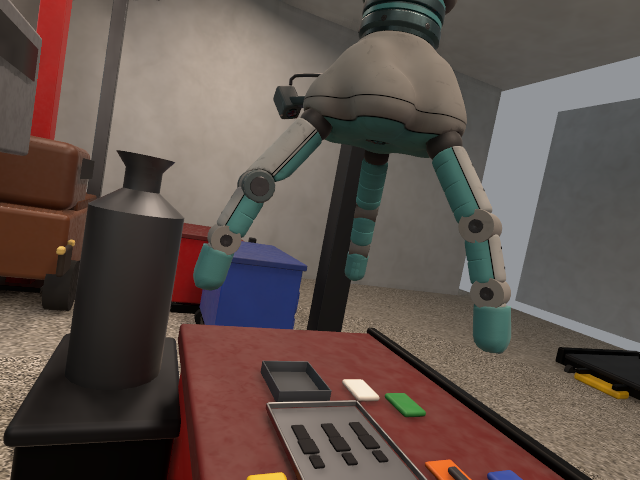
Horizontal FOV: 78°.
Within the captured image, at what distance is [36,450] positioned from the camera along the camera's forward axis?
899mm

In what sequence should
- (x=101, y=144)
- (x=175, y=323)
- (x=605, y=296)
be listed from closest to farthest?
(x=175, y=323) < (x=101, y=144) < (x=605, y=296)

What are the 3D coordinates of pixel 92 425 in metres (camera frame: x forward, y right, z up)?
(0.922, -0.534, -0.435)

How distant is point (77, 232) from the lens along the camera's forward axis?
360.6cm

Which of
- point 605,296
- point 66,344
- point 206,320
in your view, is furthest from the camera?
point 605,296

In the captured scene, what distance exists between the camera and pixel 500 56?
21.788ft

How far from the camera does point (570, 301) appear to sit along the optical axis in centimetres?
801.2

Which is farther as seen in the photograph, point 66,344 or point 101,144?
point 101,144

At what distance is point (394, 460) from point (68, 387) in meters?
0.89

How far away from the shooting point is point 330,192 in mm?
6948

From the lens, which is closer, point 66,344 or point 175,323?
point 66,344

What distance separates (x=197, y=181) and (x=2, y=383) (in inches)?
168.52

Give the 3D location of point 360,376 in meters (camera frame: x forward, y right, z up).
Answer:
(1.034, 0.107, -0.359)

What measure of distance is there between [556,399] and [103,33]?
684.9 centimetres

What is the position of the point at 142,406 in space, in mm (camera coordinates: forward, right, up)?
(1030, -465, -437)

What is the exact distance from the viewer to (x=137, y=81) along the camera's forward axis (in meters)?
5.60

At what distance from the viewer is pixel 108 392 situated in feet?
3.50

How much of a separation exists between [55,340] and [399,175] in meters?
6.05

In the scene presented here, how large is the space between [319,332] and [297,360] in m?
0.28

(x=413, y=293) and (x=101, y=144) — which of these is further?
(x=413, y=293)

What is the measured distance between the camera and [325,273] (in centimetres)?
333.2

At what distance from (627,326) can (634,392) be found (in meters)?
4.09

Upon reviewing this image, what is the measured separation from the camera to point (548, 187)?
8824mm
